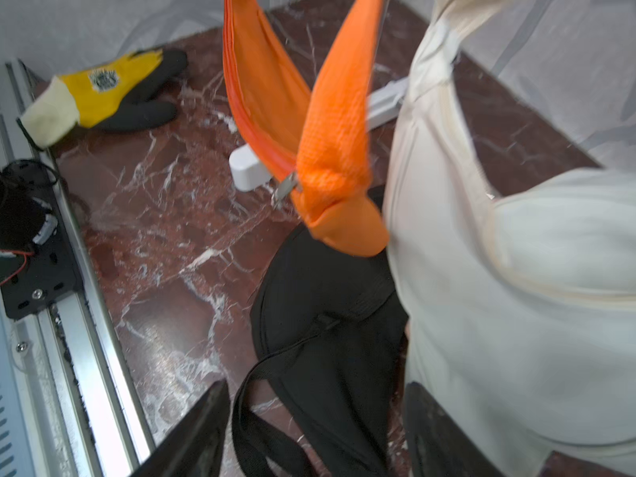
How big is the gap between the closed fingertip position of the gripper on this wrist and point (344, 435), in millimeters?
210

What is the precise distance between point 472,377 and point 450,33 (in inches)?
9.21

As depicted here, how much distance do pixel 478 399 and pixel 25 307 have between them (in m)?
0.451

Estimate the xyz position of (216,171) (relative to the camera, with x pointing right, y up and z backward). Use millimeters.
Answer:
(-146, 89, -380)

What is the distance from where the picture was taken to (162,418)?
26.4 centimetres

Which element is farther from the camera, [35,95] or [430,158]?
[35,95]

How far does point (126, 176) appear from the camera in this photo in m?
0.366

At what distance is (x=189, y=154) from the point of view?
0.388m

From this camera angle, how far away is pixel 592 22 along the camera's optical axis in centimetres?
40.6

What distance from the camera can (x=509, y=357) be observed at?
0.179 meters

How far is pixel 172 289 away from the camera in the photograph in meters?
0.313

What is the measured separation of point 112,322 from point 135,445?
0.119m

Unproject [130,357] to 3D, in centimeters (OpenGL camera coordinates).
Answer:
(-20.0, -11.8, -28.2)

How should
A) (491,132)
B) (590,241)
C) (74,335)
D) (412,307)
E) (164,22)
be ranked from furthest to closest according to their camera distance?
(164,22), (491,132), (74,335), (412,307), (590,241)

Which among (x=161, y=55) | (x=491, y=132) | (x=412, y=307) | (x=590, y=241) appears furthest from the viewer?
(x=491, y=132)

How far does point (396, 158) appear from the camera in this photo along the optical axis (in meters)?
0.229

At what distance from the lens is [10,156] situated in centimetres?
36.4

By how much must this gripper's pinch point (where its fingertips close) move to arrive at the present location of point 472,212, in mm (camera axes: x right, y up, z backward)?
(103, 67, -83)

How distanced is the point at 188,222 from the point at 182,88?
23.7 centimetres

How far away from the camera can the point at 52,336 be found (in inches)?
11.12

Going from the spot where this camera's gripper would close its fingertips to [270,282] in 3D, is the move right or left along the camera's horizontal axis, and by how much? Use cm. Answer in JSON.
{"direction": "left", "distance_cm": 5.5}

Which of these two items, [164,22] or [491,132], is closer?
[491,132]

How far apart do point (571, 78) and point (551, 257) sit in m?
0.465

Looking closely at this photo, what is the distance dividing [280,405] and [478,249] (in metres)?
0.236

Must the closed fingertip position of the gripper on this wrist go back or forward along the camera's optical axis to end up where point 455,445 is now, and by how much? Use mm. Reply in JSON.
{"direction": "back", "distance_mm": 30}

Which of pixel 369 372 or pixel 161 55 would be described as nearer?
pixel 369 372

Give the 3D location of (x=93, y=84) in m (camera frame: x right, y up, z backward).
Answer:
(-0.327, 0.209, -0.384)
